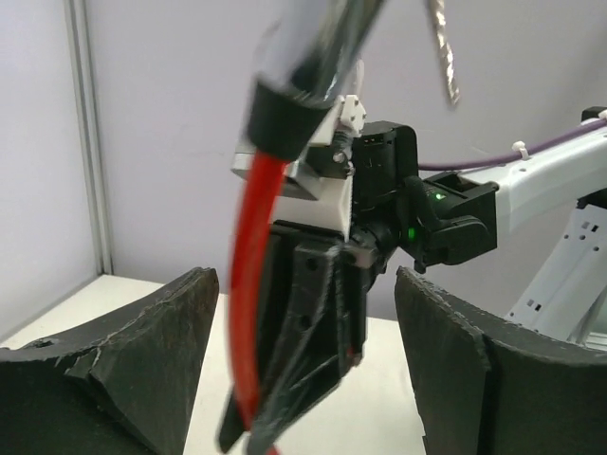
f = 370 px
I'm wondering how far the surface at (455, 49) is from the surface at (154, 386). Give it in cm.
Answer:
Around 68.0 cm.
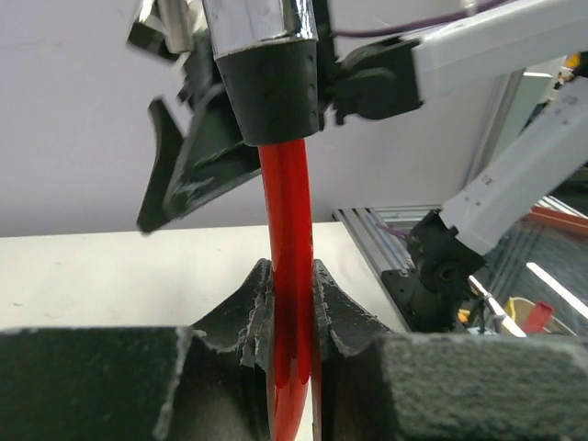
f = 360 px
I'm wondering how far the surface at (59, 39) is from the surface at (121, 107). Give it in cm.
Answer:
Around 11.2 cm.
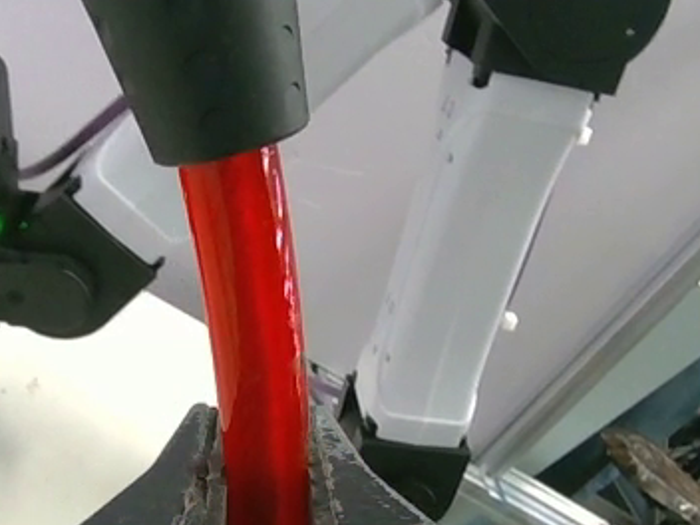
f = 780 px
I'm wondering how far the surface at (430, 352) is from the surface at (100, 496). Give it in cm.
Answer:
Around 20.8 cm.
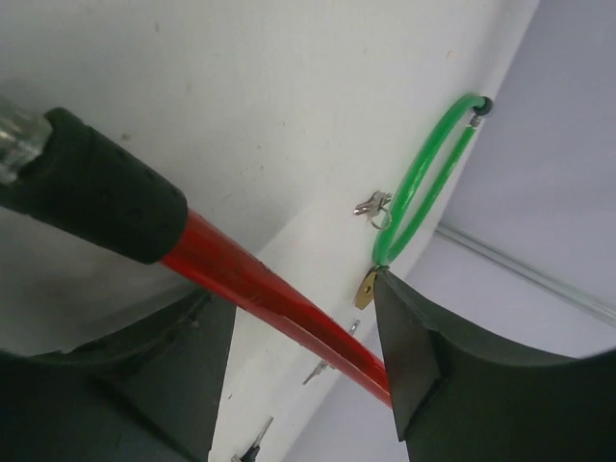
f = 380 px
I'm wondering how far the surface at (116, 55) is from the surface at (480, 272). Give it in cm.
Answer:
Around 93.0 cm.
